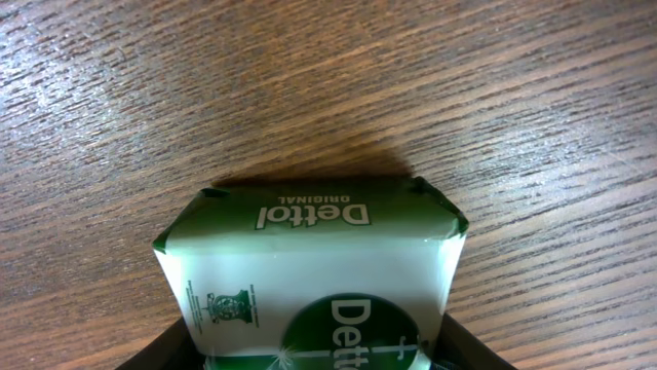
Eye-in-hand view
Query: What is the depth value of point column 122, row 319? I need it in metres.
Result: 0.100 m
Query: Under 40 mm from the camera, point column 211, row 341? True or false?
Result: False
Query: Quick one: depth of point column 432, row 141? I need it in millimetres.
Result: 77 mm
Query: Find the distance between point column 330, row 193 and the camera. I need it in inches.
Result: 2.8 in
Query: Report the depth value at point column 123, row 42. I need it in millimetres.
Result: 66 mm
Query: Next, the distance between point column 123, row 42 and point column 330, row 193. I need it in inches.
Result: 2.0 in
